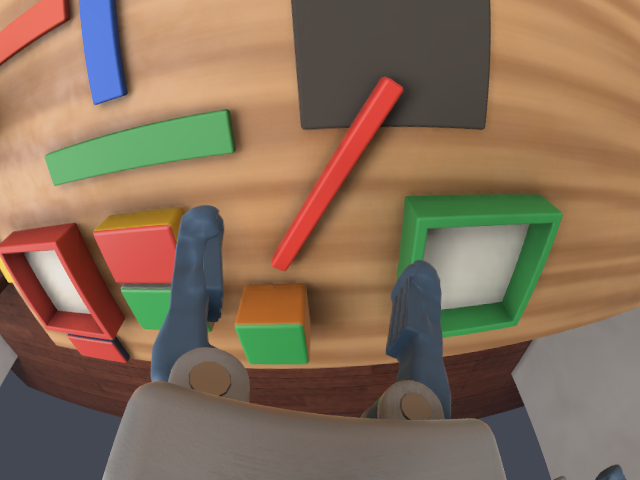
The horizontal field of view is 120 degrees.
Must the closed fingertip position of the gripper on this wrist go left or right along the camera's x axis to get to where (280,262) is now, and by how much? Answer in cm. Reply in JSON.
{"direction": "left", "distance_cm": 2.8}

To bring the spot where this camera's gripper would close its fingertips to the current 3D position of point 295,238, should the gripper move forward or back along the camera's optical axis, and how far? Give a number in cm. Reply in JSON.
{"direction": "forward", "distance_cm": 9.7}

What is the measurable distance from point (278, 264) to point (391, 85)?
0.151 metres

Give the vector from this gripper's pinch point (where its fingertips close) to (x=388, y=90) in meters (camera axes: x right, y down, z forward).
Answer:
(0.042, -0.093, 0.038)

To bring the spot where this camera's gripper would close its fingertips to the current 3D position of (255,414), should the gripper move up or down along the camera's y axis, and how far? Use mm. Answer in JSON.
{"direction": "down", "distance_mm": 22}

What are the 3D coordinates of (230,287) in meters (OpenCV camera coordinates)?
(-0.081, 0.043, 0.266)

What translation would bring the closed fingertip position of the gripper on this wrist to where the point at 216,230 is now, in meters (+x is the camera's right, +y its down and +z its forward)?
(-0.033, -0.009, -0.023)

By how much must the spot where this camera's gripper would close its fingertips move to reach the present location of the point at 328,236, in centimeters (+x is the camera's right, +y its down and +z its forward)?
(0.9, -0.9, 11.4)

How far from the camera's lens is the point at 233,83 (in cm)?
17.3

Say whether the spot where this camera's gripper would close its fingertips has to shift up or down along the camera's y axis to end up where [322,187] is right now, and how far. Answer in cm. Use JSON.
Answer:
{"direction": "up", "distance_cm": 4.0}

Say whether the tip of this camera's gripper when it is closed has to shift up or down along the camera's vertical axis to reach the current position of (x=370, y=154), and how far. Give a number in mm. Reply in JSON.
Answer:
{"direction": "up", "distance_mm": 64}

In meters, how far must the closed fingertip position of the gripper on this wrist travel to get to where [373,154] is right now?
0.108

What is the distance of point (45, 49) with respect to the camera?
0.138 m

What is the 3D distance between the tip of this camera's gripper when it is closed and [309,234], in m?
0.097

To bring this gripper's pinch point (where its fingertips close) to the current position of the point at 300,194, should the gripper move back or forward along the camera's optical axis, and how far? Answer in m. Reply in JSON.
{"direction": "forward", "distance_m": 0.094}

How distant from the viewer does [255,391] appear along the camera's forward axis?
69.32 inches

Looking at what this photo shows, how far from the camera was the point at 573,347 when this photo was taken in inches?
45.81

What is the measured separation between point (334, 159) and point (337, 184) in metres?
0.017

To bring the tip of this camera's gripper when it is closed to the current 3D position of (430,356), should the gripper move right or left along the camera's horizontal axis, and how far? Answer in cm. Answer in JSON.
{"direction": "right", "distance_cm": 3.6}
